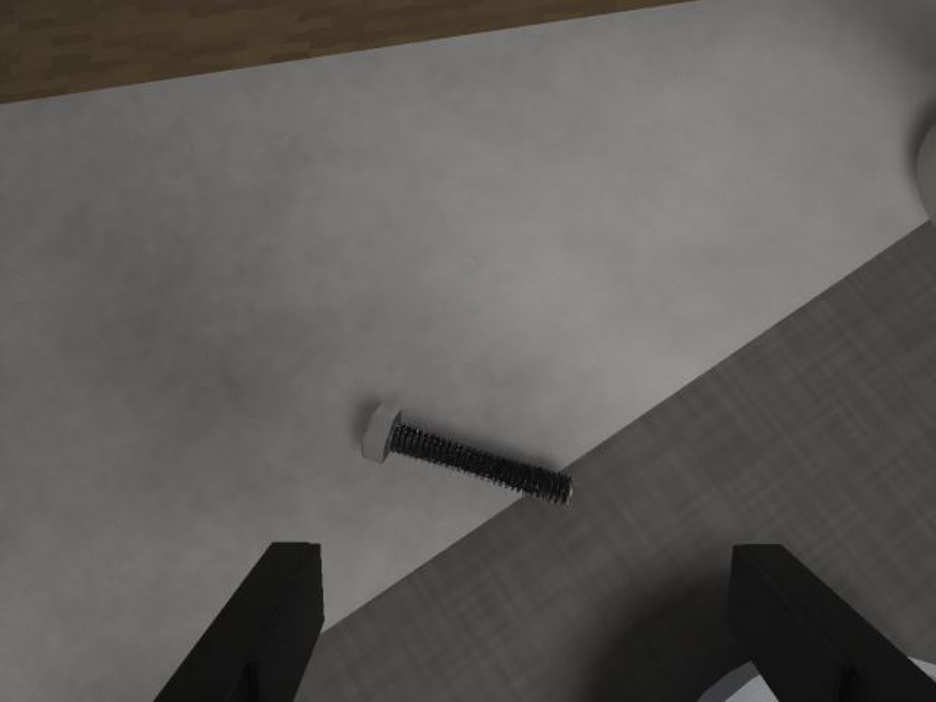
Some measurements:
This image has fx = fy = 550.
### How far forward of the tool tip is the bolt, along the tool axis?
~7.9 cm

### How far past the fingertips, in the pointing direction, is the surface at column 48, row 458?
~8.9 cm

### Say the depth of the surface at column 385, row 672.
~19.4 cm

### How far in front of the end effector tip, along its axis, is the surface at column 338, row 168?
~14.0 cm

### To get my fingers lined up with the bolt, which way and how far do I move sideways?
left: 2.5 cm

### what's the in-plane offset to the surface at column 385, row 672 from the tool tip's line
left: 4.2 cm and down: 7.4 cm

